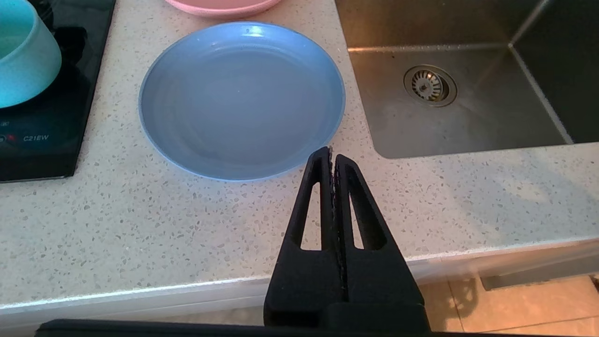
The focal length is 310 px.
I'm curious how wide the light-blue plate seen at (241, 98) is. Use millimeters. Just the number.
192

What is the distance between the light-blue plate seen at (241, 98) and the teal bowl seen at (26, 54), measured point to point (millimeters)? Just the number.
187

